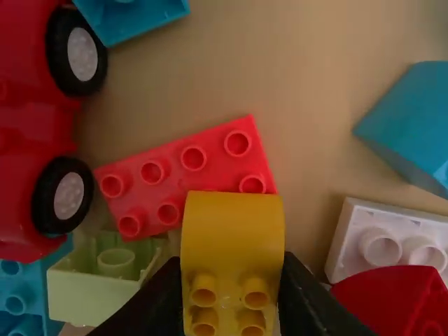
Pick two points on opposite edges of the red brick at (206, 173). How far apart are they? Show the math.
Real size ≈ 6.2 cm
Opposite edges: (109, 207), (264, 153)
Size in the image = sqrt((264 - 109)^2 + (207 - 153)^2) = 164 px
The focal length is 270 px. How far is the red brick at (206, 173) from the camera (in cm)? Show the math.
Depth = focal length * real size / size in the image = 270 * 6.2 / 164 = 10.2 cm
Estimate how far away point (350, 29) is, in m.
0.095
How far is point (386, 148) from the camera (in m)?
0.088
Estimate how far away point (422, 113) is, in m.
0.082
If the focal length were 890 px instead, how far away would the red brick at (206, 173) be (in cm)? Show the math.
Depth = focal length * real size / size in the image = 890 * 6.2 / 164 = 33.6 cm
